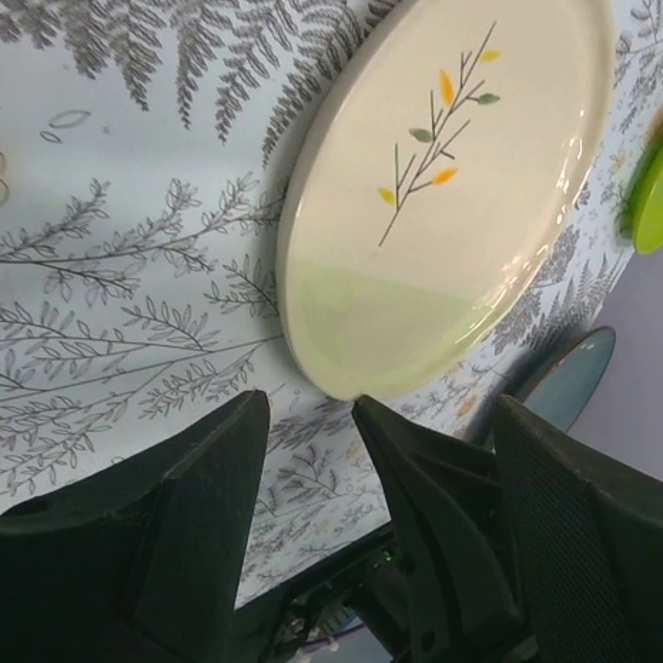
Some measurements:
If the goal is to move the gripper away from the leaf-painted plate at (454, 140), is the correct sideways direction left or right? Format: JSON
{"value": "left"}
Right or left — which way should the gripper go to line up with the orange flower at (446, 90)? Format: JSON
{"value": "right"}
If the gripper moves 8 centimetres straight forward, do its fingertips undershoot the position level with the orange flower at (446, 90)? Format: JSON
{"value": true}
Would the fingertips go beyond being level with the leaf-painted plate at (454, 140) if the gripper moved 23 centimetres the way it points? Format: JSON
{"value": true}
